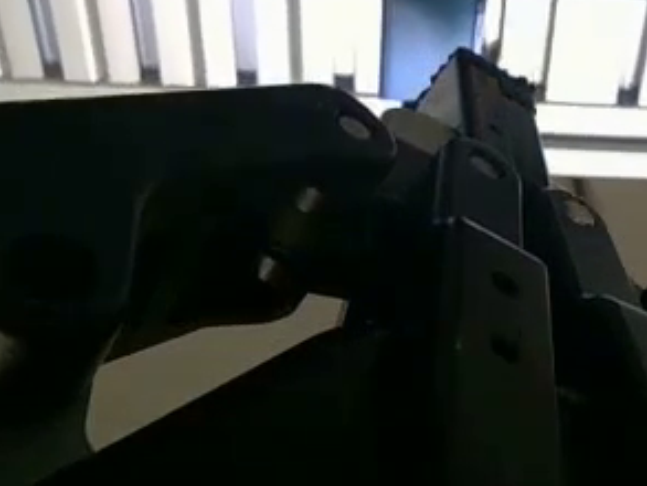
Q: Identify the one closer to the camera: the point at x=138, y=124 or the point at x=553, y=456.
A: The point at x=553, y=456.
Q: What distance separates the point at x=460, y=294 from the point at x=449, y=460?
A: Approximately 2.1 centimeters.
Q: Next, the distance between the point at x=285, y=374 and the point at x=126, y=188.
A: Approximately 2.3 centimeters.
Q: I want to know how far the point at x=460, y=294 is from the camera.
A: Approximately 8.4 centimeters.
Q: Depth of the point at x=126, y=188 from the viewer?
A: Approximately 8.4 centimeters.
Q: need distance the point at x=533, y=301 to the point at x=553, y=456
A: Approximately 2.1 centimeters.
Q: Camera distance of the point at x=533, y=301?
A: Approximately 8.9 centimeters.
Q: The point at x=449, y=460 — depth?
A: Approximately 6.7 centimeters.
